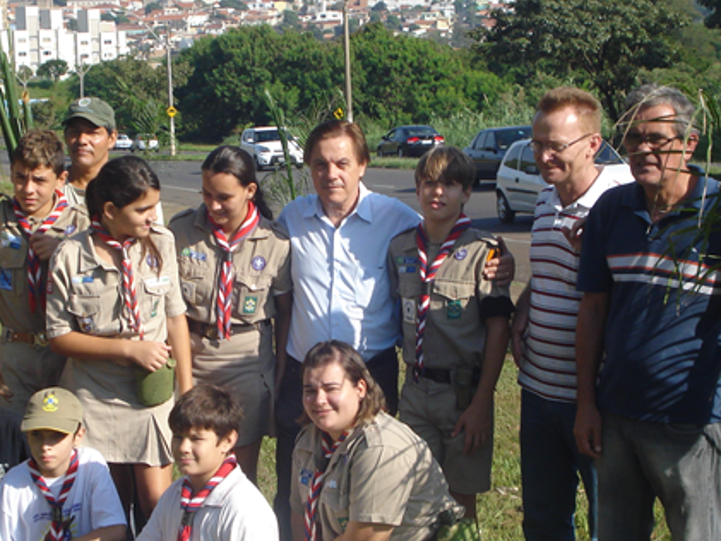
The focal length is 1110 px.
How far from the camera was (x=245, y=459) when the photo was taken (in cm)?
452

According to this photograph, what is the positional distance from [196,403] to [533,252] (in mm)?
1350

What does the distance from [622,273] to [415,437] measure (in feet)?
3.00

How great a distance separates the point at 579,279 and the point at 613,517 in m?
0.80

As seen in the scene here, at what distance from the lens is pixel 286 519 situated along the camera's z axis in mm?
4712

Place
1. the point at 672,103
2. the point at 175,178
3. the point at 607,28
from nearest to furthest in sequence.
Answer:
the point at 672,103
the point at 175,178
the point at 607,28

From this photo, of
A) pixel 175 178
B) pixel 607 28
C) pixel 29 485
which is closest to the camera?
pixel 29 485

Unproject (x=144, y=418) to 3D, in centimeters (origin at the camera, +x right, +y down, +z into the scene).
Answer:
(-85, 58, 434)

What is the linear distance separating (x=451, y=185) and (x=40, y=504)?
1.93 meters

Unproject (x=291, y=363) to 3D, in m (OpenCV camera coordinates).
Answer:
(-0.28, 0.38, 4.48)

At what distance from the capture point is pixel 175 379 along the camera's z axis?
434 centimetres

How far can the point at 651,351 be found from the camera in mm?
3472

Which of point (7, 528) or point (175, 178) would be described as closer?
point (7, 528)

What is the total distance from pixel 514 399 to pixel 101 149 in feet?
13.8

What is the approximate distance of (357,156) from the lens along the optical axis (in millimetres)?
4285

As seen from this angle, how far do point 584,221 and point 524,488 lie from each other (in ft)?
3.51

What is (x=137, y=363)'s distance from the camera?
4.15m

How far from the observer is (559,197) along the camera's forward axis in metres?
4.05

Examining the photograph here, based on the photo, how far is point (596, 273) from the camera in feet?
11.9

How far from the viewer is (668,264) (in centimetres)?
345

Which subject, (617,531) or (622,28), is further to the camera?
(622,28)

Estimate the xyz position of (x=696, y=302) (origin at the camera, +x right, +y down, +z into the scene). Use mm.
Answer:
(1030, 99, 3451)

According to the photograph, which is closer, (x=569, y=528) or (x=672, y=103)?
(x=672, y=103)
